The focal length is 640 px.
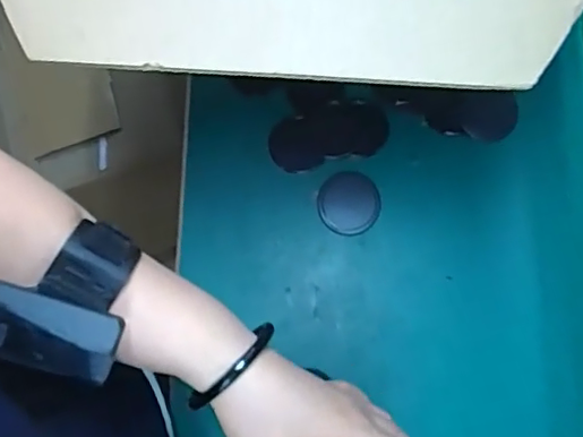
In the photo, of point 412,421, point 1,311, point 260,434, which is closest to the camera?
point 1,311

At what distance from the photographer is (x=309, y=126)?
0.539 meters

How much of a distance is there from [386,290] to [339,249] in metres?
0.051

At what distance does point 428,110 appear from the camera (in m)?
0.544

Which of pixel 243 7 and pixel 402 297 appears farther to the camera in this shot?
pixel 402 297

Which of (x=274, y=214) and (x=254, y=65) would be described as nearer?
(x=254, y=65)

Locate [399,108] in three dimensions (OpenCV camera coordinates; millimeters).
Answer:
(93, -95, 545)

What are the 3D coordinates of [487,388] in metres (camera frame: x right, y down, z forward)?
(0.160, 0.140, 0.516)

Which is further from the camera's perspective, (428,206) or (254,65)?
(428,206)

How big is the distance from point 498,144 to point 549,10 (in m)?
0.217

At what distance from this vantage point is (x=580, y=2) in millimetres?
333

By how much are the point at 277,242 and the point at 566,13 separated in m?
0.282

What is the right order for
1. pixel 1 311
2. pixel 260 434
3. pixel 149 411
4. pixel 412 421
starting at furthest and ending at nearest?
pixel 412 421 > pixel 149 411 > pixel 260 434 > pixel 1 311

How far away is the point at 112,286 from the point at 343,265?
9.58 inches

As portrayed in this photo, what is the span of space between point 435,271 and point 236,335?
236 millimetres

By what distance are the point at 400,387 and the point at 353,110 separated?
9.25 inches

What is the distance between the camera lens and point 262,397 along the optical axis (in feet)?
1.092

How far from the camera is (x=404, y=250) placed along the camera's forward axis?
528 mm

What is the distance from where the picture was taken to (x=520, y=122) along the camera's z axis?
1.774ft

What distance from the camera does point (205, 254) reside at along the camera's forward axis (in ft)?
1.694

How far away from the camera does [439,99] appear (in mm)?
542

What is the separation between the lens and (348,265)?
524 millimetres

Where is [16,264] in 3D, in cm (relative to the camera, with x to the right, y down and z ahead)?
(-13.2, 2.2, 31.1)
